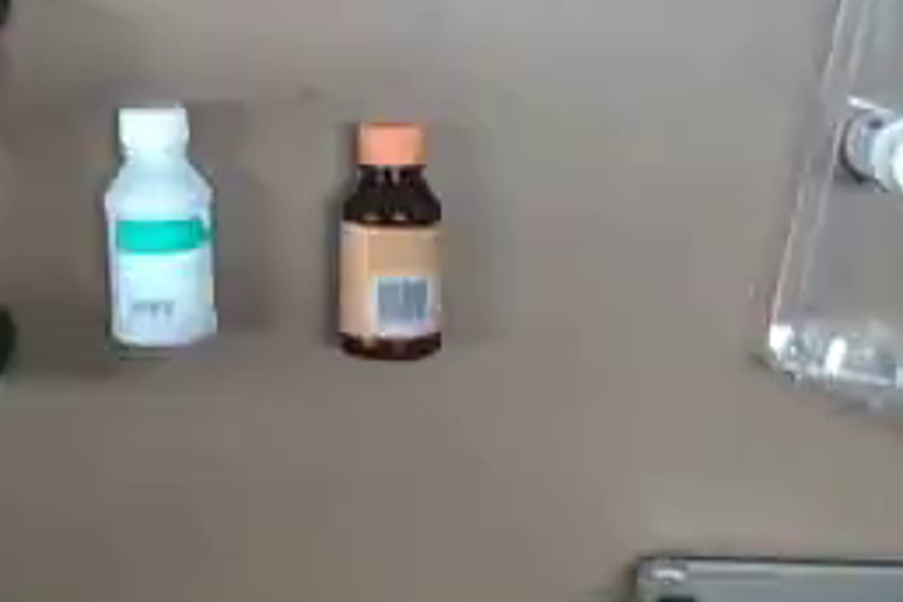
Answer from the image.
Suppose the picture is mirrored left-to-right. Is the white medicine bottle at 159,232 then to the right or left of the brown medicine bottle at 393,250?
Right
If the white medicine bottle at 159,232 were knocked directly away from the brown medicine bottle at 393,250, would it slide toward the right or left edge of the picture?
Left
